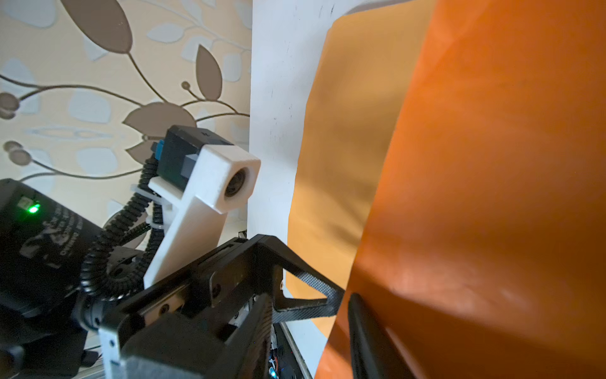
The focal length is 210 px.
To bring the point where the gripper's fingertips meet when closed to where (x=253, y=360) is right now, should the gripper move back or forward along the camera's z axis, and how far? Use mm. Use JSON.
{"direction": "back", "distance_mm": 20}

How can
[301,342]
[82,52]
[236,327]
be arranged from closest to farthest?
[236,327]
[301,342]
[82,52]

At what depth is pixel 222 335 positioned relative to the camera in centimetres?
13.5

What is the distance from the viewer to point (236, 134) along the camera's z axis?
22.65 inches

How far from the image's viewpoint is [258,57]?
43.0 cm

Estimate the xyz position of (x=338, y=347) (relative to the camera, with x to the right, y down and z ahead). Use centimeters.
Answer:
(1.3, 6.8, 9.5)

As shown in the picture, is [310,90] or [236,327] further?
[310,90]

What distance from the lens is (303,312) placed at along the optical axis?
0.547 feet

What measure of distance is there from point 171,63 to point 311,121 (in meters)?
0.413

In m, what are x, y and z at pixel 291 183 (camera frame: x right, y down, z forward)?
(-0.028, -0.001, 0.323)

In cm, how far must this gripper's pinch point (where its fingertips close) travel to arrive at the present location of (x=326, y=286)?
5.3

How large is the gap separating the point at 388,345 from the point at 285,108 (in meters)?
0.315

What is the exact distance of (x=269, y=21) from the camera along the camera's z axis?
0.377 m

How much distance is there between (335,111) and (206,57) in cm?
44.3

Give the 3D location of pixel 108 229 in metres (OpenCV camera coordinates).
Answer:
(-0.123, 0.025, 0.129)

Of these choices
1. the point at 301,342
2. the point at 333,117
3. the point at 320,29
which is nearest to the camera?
the point at 333,117

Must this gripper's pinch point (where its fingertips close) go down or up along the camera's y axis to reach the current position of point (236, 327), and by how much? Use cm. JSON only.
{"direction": "down", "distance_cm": 4.3}

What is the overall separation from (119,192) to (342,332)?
0.603m

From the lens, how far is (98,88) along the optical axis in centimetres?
42.0

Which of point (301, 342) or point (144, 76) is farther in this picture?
point (144, 76)

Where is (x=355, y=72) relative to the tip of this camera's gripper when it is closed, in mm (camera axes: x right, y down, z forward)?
(41, -143, 92)

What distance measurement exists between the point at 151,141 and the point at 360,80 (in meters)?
0.509

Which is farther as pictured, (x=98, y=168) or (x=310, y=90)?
(x=98, y=168)

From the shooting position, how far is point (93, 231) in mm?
157

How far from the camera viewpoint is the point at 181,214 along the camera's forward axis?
11.9 centimetres

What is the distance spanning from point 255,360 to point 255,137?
440 mm

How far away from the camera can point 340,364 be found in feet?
0.309
